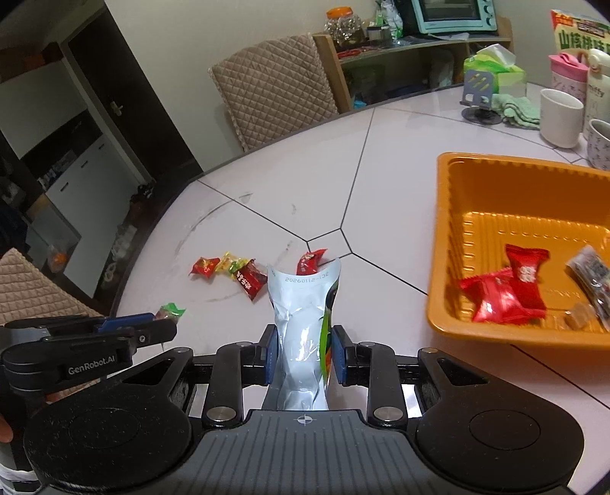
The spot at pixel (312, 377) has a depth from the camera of 0.121 metres.
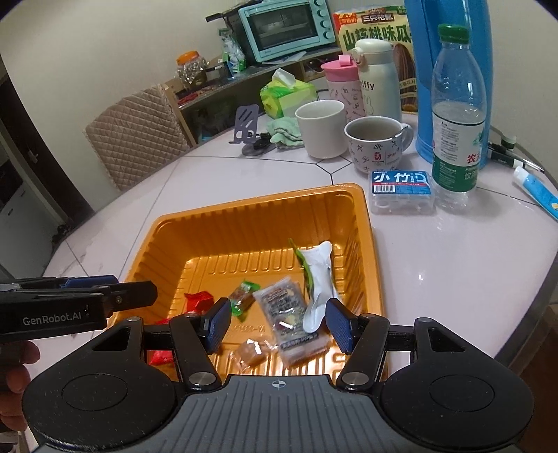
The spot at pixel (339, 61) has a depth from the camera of 0.387 metres.
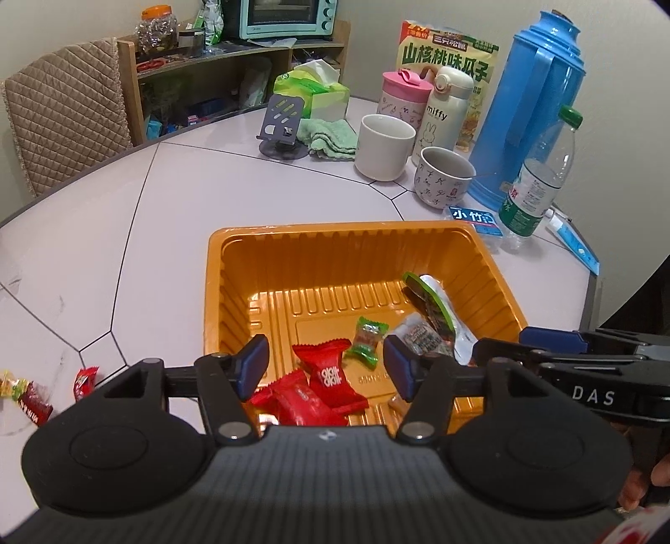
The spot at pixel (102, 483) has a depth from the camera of 0.035 metres.
